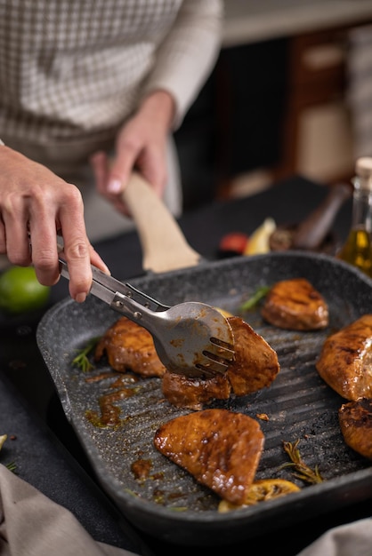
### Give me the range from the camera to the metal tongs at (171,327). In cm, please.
84.3 centimeters

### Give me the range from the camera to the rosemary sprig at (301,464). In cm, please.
78.8 centimeters

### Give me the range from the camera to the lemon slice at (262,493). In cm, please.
75.7 centimeters

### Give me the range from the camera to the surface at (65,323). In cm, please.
94.0 centimeters

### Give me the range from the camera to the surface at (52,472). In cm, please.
83.7 centimeters

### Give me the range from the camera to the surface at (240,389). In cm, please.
85.7 centimeters

